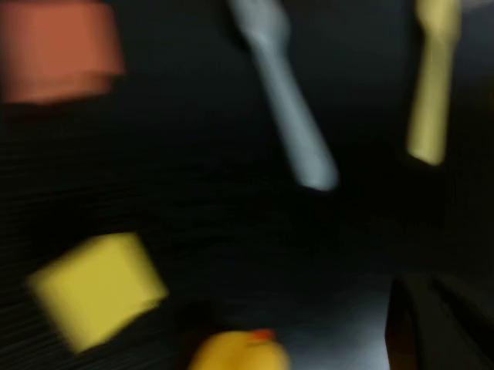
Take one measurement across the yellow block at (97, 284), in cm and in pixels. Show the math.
Actual size ~ 4.3 cm
Edge pixels: (76, 250), (123, 326)
Size in pixels = sqrt((123 - 76)**2 + (326 - 250)**2) = 89 px
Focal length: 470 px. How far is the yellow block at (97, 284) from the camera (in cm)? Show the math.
Depth = focal length * actual size / size in pixels = 470 * 4.3 / 89 = 22.7 cm
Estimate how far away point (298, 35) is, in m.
0.35
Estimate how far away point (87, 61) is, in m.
0.23
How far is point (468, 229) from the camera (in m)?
0.42
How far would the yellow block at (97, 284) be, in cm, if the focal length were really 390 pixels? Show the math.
Depth = focal length * actual size / size in pixels = 390 * 4.3 / 89 = 18.8 cm
